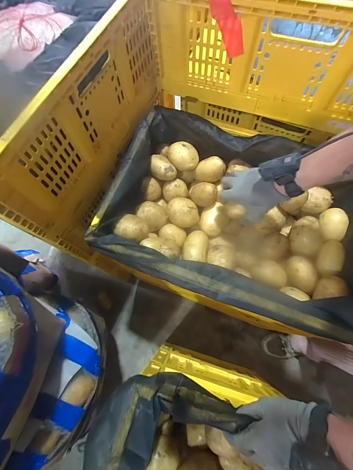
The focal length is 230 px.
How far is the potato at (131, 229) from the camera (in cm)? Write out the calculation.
Edges: (117, 222), (149, 233)
True size ≈ 8.2 cm
Size in the image = √((149 - 117)² + (233 - 222)²) = 34 px
Distance from the camera = focal length · true size / size in the image = 230 · 8.2 / 34 = 55.5 cm
